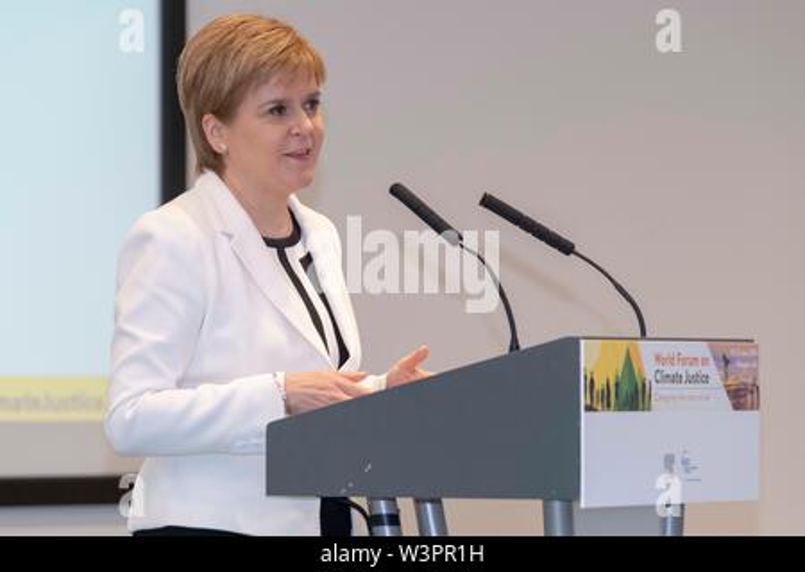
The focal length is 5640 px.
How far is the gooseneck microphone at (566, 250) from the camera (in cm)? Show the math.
Edge pixels: (485, 191), (646, 323)
Real size across the line of sight: about 24.5 cm
Size in pixels = sqrt((646 - 485)^2 + (323 - 191)^2) = 208 px
Distance = focal length * real size / size in pixels = 5640 * 24.5 / 208 = 664.3 cm
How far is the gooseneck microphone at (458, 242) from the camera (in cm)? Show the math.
Edge pixels: (394, 182), (520, 348)
Real size across the line of sight: about 24.8 cm
Size in pixels = sqrt((520 - 394)^2 + (348 - 182)^2) = 208 px
Distance = focal length * real size / size in pixels = 5640 * 24.8 / 208 = 672.5 cm
